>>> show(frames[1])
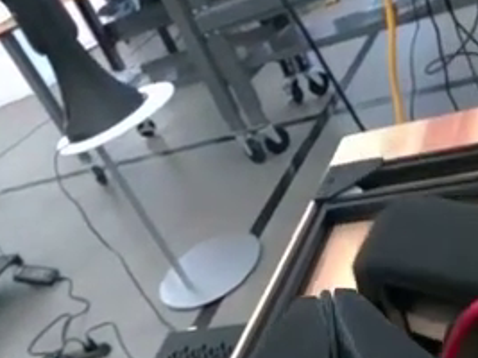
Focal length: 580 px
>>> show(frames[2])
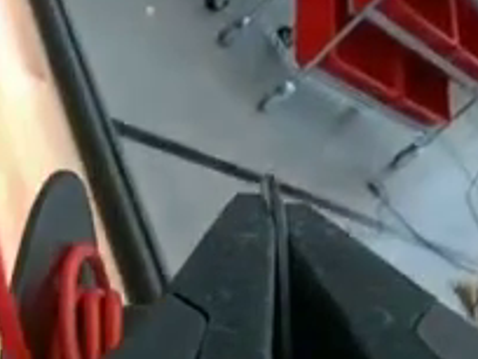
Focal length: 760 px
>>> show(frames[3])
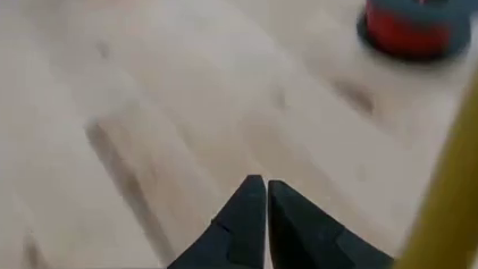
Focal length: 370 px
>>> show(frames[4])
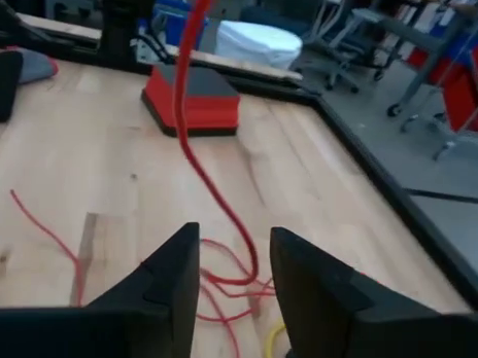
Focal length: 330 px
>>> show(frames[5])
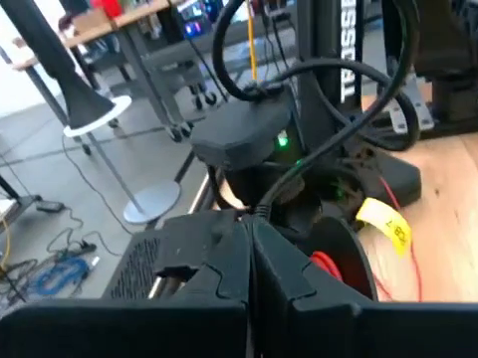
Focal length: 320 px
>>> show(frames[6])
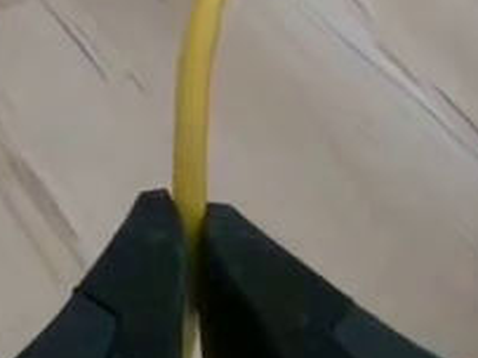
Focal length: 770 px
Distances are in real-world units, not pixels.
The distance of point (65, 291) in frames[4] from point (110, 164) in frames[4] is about 0.15 m.
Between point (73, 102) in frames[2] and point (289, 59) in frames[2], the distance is 2.74 m.
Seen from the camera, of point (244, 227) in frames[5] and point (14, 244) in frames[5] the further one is point (14, 244) in frames[5].
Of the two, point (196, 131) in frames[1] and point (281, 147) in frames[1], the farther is point (196, 131) in frames[1].
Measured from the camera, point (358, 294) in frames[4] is 0.07 m away.
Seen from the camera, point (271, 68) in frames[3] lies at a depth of 0.23 m.
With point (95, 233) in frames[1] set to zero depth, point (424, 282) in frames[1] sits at -2.67 m.
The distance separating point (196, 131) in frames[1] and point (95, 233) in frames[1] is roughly 0.91 m.
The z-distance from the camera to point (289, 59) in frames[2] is 3.19 m.
